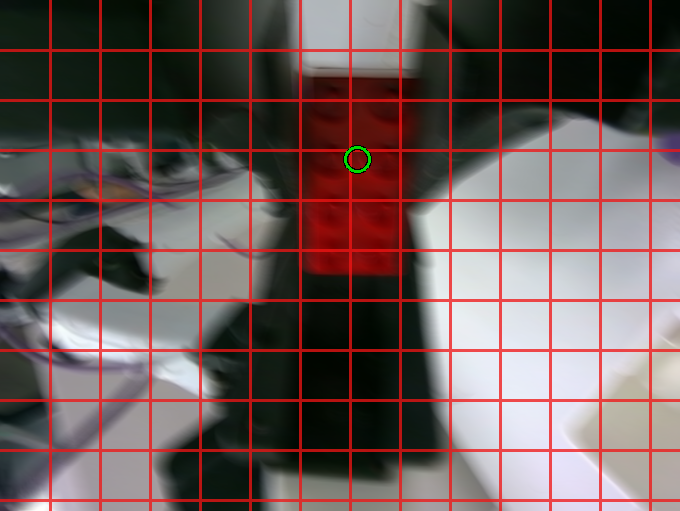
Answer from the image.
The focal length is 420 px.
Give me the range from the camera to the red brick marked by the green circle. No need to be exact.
About 12 centimeters.
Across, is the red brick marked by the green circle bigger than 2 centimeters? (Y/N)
Y
